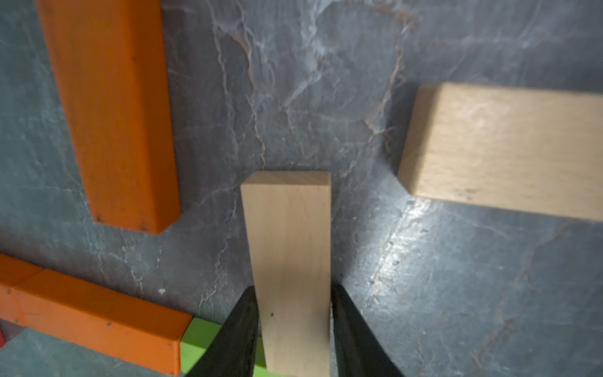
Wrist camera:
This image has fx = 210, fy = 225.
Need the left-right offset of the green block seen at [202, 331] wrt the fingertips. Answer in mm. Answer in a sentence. The lateral offset of the green block seen at [202, 331] from the gripper fingertips is 52 mm left.
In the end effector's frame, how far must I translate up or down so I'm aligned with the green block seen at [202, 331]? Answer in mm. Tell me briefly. You'd move 31 mm down.
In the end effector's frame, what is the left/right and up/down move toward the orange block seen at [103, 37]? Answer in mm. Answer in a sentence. It's 56 mm left and 96 mm up in the gripper's frame.
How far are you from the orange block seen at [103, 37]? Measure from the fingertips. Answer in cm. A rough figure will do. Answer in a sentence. The orange block seen at [103, 37] sits 11 cm from the gripper's fingertips.
